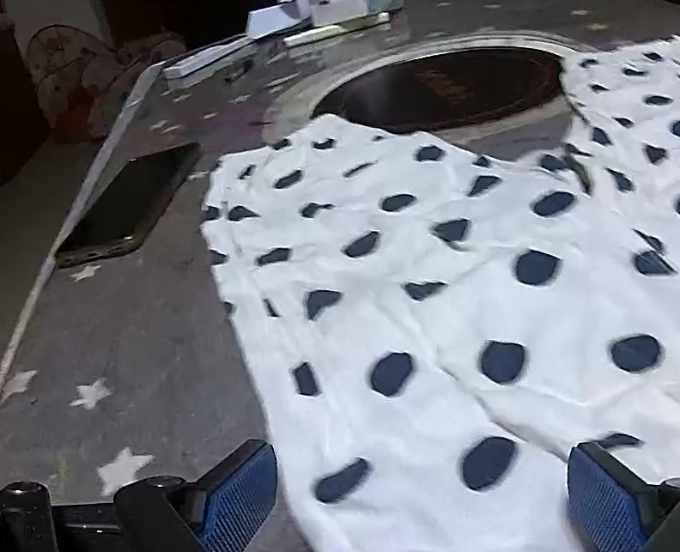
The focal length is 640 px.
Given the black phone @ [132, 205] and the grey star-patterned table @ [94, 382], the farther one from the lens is the black phone.
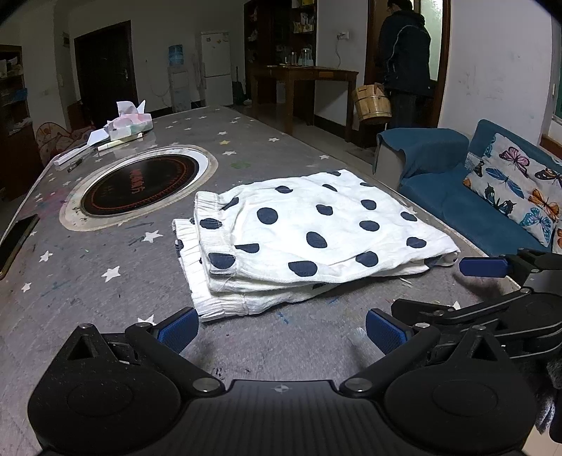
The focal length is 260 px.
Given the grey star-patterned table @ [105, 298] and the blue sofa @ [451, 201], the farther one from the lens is the blue sofa.
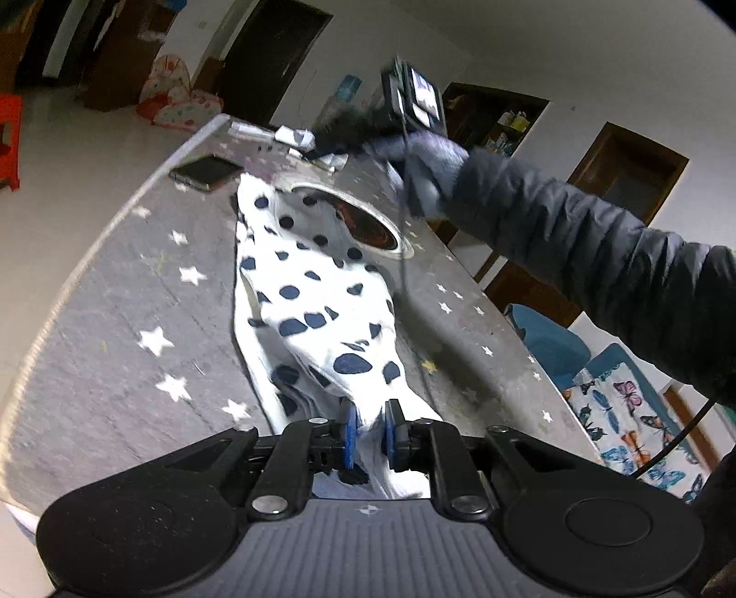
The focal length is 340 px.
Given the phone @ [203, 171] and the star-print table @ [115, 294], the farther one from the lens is the phone.
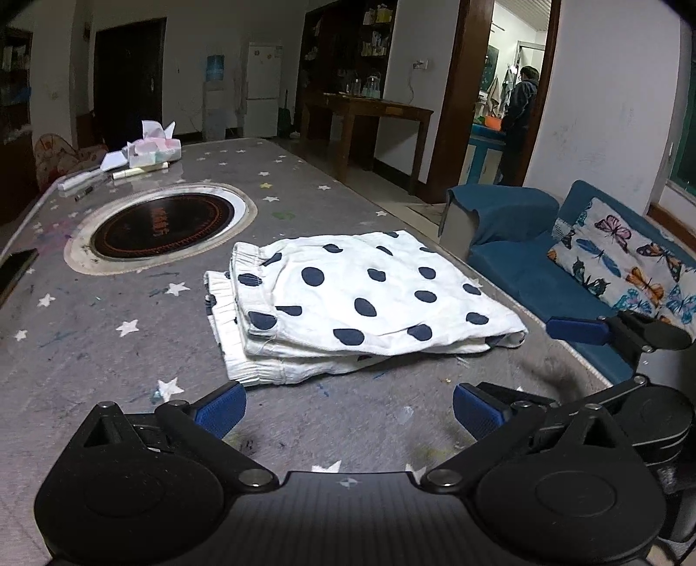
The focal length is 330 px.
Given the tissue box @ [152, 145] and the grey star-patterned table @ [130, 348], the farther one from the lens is the tissue box.
